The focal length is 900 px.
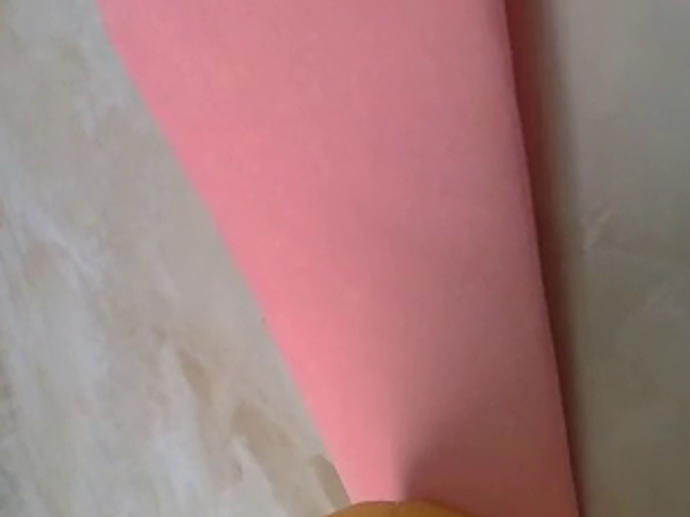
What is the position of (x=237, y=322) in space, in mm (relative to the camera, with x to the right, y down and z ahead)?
(-13, 8, 114)

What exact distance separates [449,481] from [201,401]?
2.20 inches

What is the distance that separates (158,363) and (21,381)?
9.1 centimetres

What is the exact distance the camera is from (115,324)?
0.152 m

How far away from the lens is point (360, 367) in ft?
0.294

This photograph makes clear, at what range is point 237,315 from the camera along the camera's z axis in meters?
0.114

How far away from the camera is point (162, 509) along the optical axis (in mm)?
158

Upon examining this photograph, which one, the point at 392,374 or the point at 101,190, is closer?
the point at 392,374

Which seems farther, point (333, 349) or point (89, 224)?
point (89, 224)

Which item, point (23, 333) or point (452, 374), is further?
point (23, 333)

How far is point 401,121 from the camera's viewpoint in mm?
74

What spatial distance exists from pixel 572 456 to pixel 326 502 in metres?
0.043

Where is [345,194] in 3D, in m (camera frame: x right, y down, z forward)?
(0.000, -0.006, 0.084)

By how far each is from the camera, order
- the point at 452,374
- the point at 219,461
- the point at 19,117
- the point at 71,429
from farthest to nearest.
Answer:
the point at 71,429 > the point at 19,117 > the point at 219,461 > the point at 452,374

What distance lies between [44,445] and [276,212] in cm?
14.4

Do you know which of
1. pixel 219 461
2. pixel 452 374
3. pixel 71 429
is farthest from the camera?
pixel 71 429

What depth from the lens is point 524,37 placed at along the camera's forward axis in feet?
0.205

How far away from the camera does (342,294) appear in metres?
0.089

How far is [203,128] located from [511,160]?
0.046 metres

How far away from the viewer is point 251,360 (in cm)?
11.4

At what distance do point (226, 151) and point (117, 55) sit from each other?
34 mm

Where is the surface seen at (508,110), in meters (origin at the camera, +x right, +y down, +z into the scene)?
(0.012, -0.011, 0.065)

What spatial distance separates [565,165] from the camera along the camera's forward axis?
0.064 metres
